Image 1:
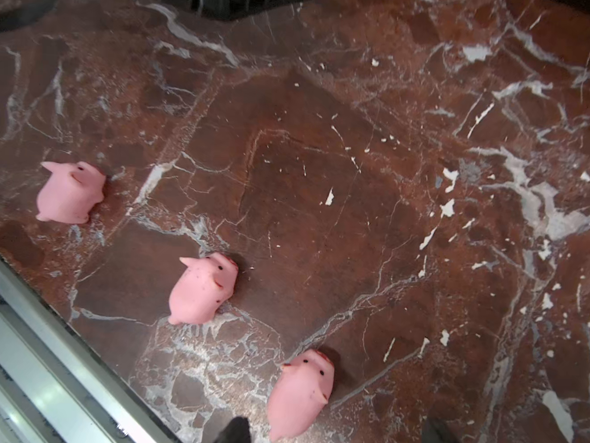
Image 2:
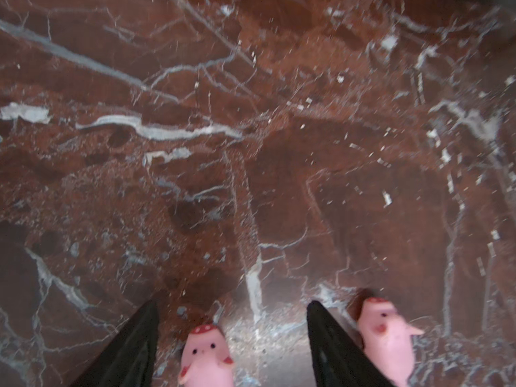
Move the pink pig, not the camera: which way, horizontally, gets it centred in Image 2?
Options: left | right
left
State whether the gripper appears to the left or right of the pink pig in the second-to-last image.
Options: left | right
right
